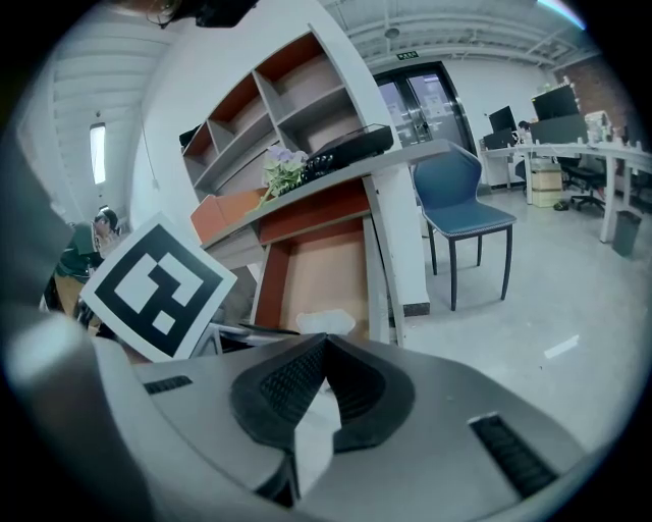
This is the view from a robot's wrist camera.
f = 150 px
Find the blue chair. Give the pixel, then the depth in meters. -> (463, 208), 0.682 m
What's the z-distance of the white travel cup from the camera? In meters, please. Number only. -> Not in view
